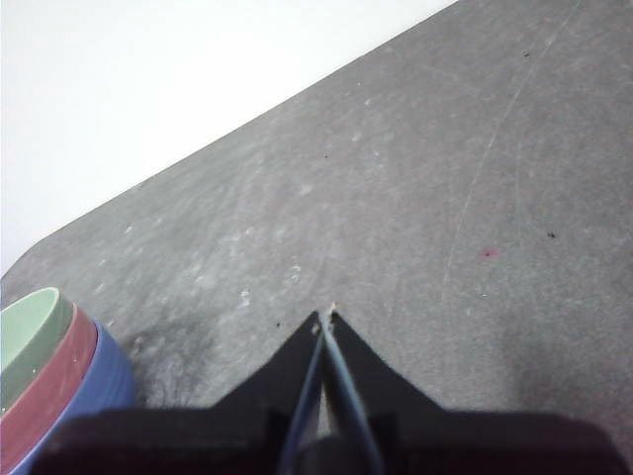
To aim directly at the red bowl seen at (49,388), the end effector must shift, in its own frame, down.
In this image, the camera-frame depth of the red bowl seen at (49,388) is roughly 25.7cm.
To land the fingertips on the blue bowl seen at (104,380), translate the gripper 14.1cm left, 11.8cm down and 12.0cm forward.
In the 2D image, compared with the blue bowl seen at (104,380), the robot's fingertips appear higher.
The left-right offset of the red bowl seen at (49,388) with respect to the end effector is 15.7cm left.
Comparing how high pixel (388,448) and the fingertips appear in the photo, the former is lower.
